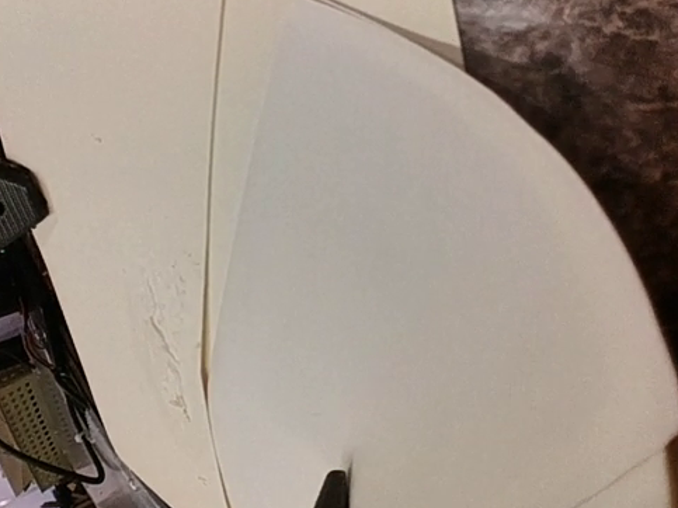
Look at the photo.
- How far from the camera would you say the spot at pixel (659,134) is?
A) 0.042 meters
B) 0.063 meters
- A)
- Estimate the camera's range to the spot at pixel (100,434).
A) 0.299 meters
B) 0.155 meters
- A)
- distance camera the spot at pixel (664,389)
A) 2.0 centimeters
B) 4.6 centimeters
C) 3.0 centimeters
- B)
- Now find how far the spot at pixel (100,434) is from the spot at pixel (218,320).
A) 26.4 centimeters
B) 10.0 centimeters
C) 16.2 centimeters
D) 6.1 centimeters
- A)
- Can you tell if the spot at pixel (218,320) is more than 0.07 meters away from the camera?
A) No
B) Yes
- B)
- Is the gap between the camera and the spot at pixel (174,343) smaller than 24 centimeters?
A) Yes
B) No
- A)
